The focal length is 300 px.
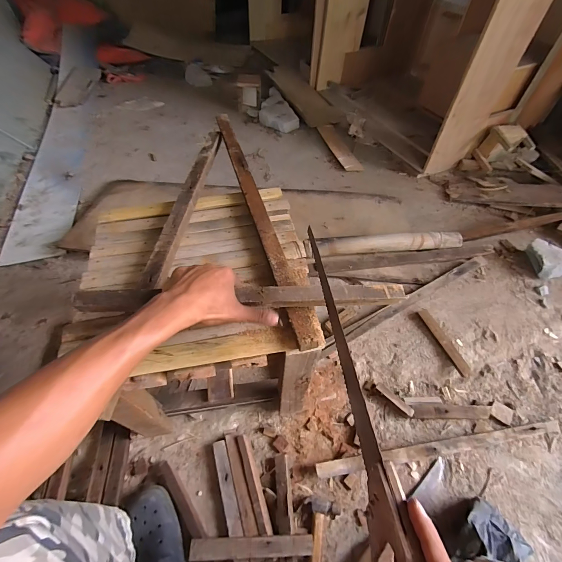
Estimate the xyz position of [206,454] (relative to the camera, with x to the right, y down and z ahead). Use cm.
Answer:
(-17.9, 41.8, 72.5)

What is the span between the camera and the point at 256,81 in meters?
1.701

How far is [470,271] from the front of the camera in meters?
1.014

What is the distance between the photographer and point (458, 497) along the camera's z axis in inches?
27.50

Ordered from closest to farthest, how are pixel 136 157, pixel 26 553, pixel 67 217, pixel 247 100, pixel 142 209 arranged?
pixel 26 553
pixel 142 209
pixel 67 217
pixel 136 157
pixel 247 100

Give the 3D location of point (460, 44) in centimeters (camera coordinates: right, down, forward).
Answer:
(85.8, -113.1, 144.1)

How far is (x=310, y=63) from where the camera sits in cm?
175.0

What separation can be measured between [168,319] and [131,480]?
1.991 ft

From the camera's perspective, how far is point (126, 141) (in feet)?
5.026

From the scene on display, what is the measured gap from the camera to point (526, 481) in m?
0.712

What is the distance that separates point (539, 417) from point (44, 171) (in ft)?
6.615

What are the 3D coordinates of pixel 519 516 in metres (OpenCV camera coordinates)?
(0.533, 0.528, 0.674)

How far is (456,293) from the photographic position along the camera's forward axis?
98.2 cm

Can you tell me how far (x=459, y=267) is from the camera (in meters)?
1.019

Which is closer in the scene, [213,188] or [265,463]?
[265,463]

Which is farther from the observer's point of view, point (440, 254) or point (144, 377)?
point (440, 254)

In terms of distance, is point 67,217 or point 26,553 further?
point 67,217

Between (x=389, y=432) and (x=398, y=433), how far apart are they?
0.023 m

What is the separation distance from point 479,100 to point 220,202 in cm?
113.2

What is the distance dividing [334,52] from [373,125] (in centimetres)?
54.1

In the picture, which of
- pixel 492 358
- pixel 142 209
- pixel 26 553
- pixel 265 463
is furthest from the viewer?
pixel 492 358

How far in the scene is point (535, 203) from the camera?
1.140m

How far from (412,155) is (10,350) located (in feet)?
5.526
